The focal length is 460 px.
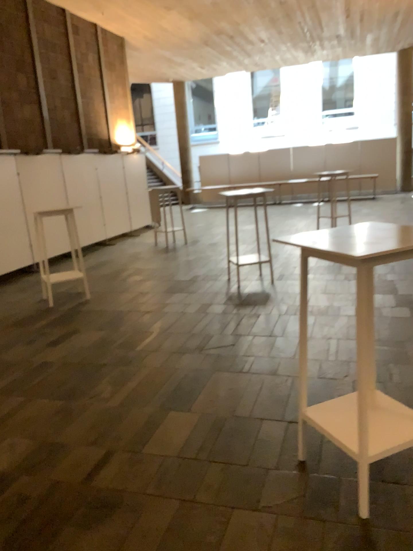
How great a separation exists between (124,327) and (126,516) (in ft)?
8.61

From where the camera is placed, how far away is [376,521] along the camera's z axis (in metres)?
2.00

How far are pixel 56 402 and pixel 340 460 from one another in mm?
1958

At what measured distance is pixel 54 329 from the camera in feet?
15.4

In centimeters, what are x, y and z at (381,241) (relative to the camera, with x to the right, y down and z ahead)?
(72, -12, 191)

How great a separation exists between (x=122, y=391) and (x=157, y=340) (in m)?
0.97

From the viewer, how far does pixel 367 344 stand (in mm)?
2238

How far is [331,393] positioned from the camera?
3045 mm

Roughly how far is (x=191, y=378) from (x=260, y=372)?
0.52 metres

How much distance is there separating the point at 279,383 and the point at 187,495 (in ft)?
4.11

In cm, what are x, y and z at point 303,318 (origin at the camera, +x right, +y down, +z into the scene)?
(58, 29, 278)

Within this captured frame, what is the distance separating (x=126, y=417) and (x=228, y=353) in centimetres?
114

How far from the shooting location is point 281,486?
2227 millimetres

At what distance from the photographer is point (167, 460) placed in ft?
8.20

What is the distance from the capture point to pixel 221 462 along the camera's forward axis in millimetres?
2443

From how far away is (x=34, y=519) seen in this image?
217 cm

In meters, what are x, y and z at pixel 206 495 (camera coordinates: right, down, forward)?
(0.00, 1.07, 2.21)

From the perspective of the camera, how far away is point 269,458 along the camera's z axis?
245 centimetres
